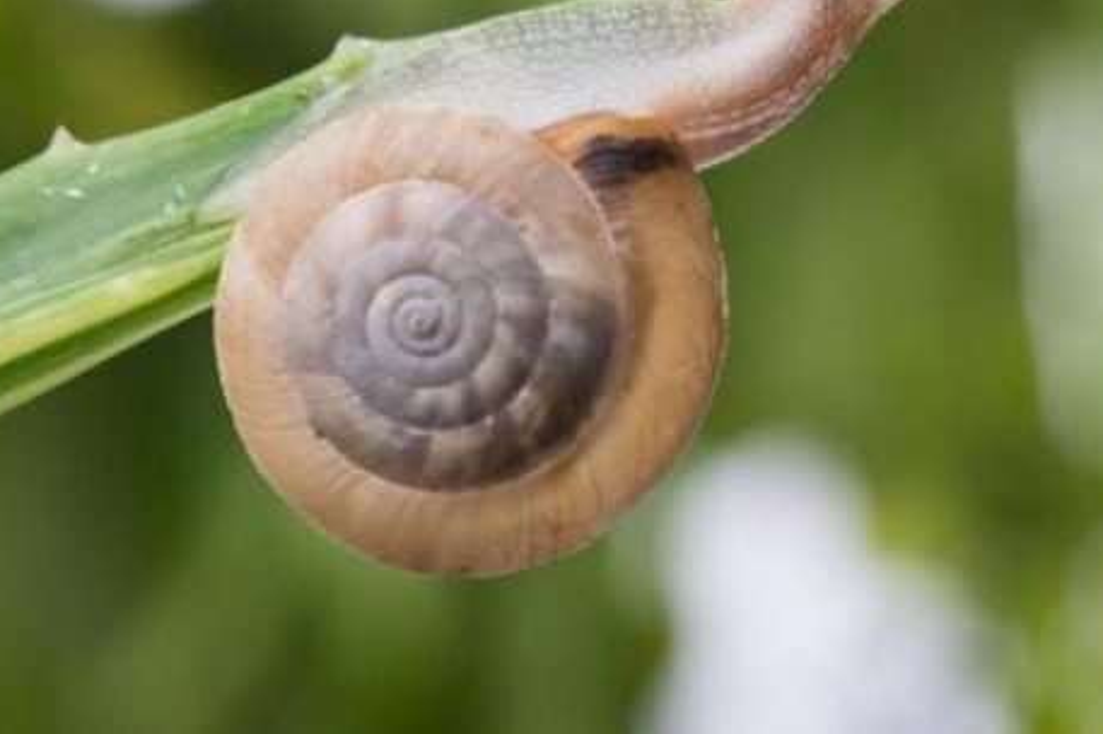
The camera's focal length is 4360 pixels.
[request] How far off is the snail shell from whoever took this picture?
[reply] 0.206 m
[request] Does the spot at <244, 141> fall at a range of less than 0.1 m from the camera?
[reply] No
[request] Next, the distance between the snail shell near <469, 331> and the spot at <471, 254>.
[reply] 0.005 m
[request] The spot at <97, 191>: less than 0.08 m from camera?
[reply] No
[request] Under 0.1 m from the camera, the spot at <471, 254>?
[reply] No
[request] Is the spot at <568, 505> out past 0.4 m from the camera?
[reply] No
